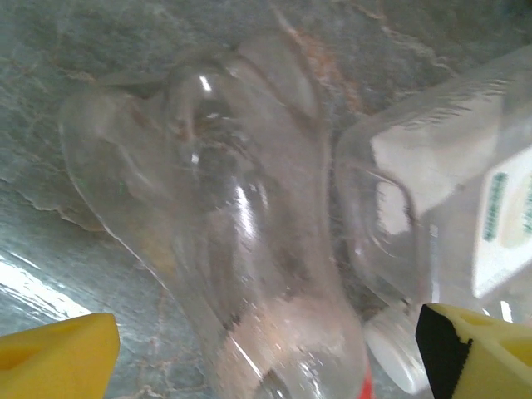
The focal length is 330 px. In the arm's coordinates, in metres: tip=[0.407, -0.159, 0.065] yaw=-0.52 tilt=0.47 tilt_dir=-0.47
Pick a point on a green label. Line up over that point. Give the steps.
Green label: at (499, 180)
Where the gripper would land: (211, 241)
Error right in the image ≈ 0.086 m
Error up in the image ≈ 0.029 m
Image right, in the arm's axes = (cos(yaw), sin(yaw)) = (cos(-0.52), sin(-0.52)) = (0.868, -0.497)
Image up, in the arm's axes = (-sin(yaw), cos(yaw)) = (0.497, 0.868)
Move = error right · image right + error up · image up = 0.086 · (0.868, -0.497) + 0.029 · (0.497, 0.868) = (0.089, -0.018) m
Target = tip + move = (0.407, -0.159) + (0.089, -0.018) = (0.496, -0.177) m
Length of the move = √(0.089² + (-0.018)²) = 0.091 m
Lined up to begin with (within 0.02 m)? 0.091 ≥ 0.02, so no
